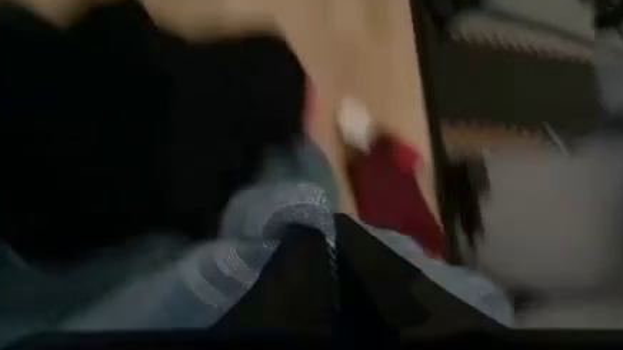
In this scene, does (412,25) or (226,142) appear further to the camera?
(412,25)

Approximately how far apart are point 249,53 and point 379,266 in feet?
1.27

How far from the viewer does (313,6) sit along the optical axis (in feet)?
1.83

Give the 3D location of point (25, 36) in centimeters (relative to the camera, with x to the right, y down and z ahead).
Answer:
(-25.2, -12.2, 38.6)

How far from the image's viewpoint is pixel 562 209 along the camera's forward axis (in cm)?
77.0

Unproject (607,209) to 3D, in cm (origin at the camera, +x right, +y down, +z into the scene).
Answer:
(47.0, 5.4, 75.6)

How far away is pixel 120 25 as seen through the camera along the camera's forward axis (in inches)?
16.47

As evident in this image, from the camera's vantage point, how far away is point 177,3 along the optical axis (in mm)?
483

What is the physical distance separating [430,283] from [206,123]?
33.6 centimetres

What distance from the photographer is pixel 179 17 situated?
0.48m

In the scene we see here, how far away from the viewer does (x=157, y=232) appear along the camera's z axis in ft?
1.11

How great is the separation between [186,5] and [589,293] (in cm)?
72.3

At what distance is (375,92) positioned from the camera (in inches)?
21.40

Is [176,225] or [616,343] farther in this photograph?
[176,225]

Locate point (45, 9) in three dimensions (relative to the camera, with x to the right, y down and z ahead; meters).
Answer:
(-0.256, -0.159, 0.422)

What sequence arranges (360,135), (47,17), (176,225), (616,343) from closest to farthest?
(616,343), (176,225), (47,17), (360,135)

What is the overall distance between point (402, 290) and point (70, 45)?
16.36 inches

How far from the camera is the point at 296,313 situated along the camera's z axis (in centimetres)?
6.2

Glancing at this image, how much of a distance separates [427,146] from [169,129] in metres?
0.30

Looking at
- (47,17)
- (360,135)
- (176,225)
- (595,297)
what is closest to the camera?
(176,225)

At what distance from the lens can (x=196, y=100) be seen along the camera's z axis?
390 mm

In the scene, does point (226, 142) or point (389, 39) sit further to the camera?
point (389, 39)

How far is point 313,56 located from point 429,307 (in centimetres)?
49.0
